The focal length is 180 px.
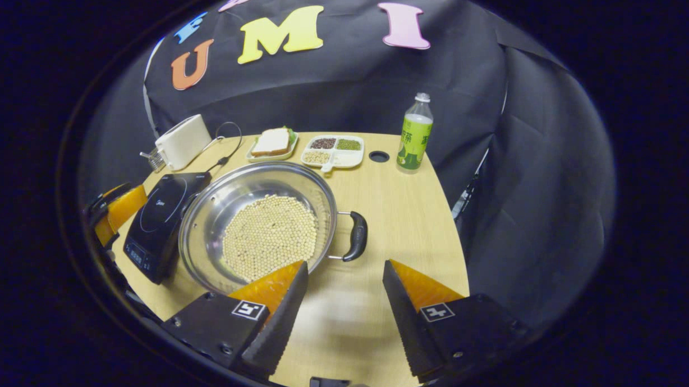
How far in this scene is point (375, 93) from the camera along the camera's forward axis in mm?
542

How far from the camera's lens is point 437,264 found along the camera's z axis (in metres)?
0.237

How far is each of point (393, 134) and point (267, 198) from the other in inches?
21.77

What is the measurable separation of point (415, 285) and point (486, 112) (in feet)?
2.506

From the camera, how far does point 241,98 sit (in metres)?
0.553

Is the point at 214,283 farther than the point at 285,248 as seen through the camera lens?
No

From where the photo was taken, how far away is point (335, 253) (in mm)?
266

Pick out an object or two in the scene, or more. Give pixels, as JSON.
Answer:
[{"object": "induction cooktop", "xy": [159, 222]}]

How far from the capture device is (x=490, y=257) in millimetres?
539

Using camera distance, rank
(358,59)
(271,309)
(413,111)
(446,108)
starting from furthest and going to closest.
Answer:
(446,108)
(358,59)
(413,111)
(271,309)

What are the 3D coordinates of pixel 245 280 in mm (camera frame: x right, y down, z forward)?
(-144, 144, 205)

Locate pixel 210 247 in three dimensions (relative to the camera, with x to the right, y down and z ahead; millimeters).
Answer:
(-226, 102, 229)

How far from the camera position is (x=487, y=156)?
597 mm

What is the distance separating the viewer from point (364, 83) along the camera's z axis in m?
0.517

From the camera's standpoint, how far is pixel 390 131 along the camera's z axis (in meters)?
0.657

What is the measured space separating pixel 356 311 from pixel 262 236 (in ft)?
0.635

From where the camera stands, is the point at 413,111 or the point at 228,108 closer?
the point at 413,111

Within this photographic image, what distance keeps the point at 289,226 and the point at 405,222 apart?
0.650ft
